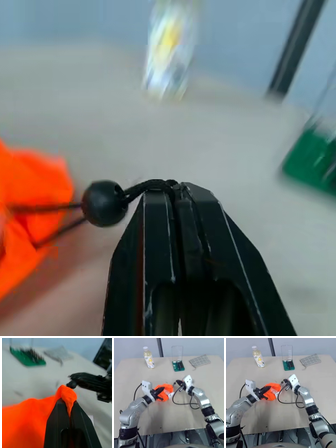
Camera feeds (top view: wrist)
Is point (118, 254) set back farther from the camera than the drawstring seen at (141, 187)? Reply YES or NO. NO
Is point (188, 275) out past 14 cm from the camera? Reply YES or NO. NO
Tell me which of point (175, 91) and point (255, 259) sits nearer to the lens. Point (255, 259)
